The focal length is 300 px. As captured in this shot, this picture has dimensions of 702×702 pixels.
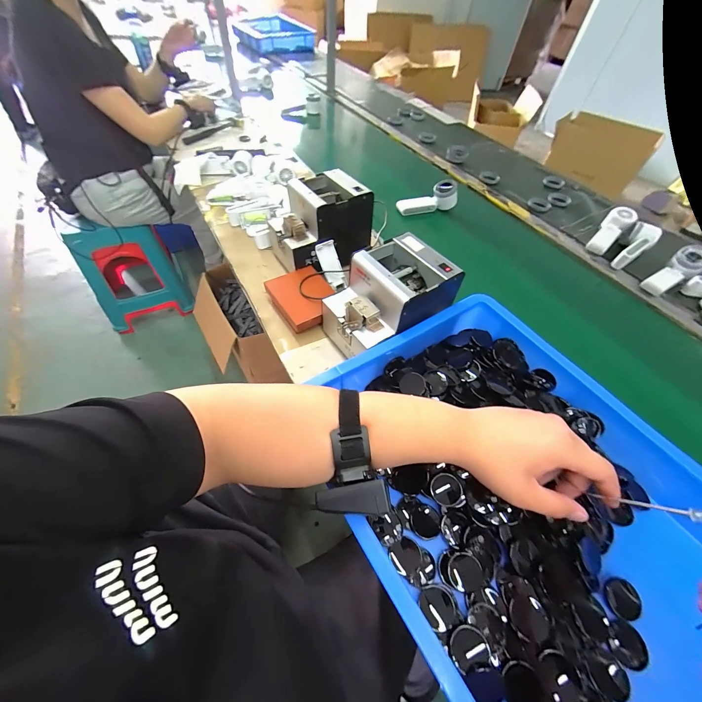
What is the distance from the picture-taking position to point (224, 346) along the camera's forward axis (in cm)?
135.0

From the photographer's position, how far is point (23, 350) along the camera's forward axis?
139.5 centimetres

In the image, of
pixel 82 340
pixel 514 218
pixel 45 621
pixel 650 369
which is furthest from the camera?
pixel 82 340

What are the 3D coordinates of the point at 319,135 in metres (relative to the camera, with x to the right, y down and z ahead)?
(-0.139, -0.959, 1.342)

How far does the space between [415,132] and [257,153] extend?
76.2 centimetres

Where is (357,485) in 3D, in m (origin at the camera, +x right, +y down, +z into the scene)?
(0.006, 0.129, 0.291)

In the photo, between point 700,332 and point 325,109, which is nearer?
point 700,332

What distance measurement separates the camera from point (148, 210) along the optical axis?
3.821 ft

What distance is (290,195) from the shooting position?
59.7 cm

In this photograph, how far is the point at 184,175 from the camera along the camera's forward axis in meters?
0.874

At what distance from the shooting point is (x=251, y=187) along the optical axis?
772 millimetres

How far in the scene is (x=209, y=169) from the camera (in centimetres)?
85.7

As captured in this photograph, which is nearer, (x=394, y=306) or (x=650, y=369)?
(x=394, y=306)

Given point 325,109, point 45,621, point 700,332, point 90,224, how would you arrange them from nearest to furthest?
point 45,621 → point 700,332 → point 90,224 → point 325,109

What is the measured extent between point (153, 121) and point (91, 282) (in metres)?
0.653

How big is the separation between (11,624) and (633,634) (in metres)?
0.526

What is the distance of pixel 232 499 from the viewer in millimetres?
478

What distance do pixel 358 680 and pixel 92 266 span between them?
1.445m

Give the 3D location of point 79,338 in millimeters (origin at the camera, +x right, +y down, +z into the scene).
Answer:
(-1267, -57, 1413)

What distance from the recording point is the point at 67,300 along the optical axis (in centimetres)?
152.9

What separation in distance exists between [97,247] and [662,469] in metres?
1.633

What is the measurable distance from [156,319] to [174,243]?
39.3 cm

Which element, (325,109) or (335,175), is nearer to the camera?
(335,175)
